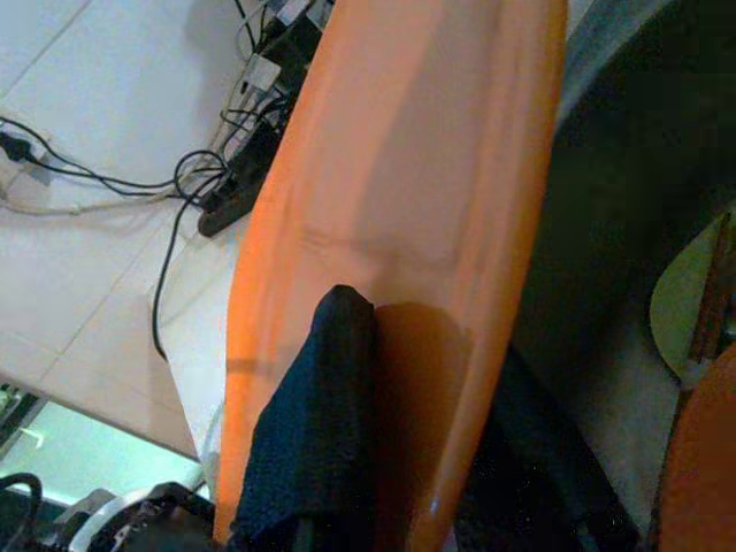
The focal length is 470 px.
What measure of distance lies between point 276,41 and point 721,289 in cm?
63.7

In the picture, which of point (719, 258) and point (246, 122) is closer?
point (719, 258)

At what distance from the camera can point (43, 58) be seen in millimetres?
670

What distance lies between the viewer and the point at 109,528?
0.216 m

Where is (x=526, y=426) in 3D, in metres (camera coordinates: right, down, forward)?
(0.022, 0.021, 0.062)

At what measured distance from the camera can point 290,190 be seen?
0.680 ft

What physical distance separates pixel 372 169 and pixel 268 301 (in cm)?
8.8

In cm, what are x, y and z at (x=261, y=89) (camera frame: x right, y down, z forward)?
(-16.1, -29.0, 72.1)

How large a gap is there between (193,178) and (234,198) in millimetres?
169

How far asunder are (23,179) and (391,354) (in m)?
0.807

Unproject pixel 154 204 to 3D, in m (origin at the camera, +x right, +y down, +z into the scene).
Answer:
(-0.352, -0.116, 0.772)

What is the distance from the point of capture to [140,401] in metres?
0.832

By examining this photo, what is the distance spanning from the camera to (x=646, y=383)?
0.320 m

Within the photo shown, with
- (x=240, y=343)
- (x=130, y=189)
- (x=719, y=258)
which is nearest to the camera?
(x=240, y=343)

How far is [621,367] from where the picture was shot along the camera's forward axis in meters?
0.331

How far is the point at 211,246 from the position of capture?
71.5 cm

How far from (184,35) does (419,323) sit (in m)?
0.844

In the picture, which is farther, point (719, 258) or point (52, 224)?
point (52, 224)

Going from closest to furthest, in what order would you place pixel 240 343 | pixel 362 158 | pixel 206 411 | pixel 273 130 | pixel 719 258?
1. pixel 362 158
2. pixel 240 343
3. pixel 719 258
4. pixel 206 411
5. pixel 273 130

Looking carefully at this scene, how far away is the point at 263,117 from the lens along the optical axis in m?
0.631

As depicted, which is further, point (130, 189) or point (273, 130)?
point (130, 189)

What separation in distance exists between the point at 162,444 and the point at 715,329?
2.878ft

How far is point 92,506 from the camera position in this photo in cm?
23.8
